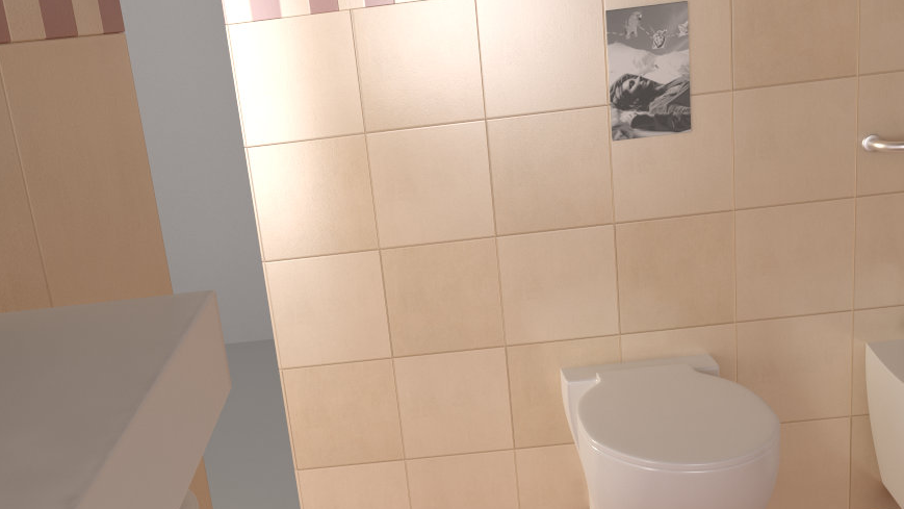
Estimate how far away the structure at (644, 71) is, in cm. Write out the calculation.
Edge pixels: (646, 6), (651, 135)
Real size ≈ 28.0 cm
Size in the image = √((651 − 646)² + (135 − 6)²) = 129 px
Focal length ≈ 920 px
Distance = focal length × real size / size in the image = 920 × 28.0 / 129 = 199.7 cm
